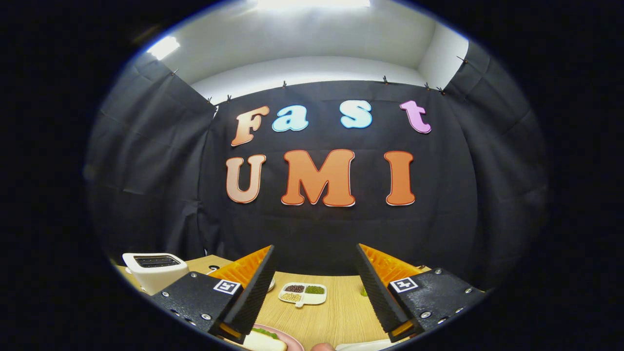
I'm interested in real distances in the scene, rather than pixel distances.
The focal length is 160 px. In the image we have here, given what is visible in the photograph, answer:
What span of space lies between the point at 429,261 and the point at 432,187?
0.475 meters

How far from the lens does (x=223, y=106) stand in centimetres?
114.3

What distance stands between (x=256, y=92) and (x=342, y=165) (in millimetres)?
1044

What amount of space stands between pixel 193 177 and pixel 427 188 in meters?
1.531

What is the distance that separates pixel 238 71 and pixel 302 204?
1802 millimetres

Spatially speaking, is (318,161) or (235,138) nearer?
(318,161)

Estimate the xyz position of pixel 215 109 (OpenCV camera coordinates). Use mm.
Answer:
(-985, -805, 1166)

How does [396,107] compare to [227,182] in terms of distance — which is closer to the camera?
[396,107]

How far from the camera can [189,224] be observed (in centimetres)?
81.6

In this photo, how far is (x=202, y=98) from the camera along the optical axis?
0.990 metres

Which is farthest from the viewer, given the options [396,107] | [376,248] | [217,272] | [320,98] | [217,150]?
[217,150]

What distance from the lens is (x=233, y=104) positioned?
1109 millimetres

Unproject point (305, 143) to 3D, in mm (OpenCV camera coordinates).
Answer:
(-61, -248, 868)

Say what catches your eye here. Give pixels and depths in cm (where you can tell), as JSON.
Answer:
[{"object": "pink plate", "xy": [292, 341]}, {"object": "wooden table", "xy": [336, 312]}, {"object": "white tray", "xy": [363, 346]}, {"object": "white divided dish", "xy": [302, 294], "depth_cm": 40.4}, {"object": "white toaster", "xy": [153, 270]}]

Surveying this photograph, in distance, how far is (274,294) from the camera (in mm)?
405

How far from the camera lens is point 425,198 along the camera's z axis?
2.274 feet

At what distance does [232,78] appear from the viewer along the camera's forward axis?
1212mm

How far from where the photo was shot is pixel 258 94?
41.95 inches
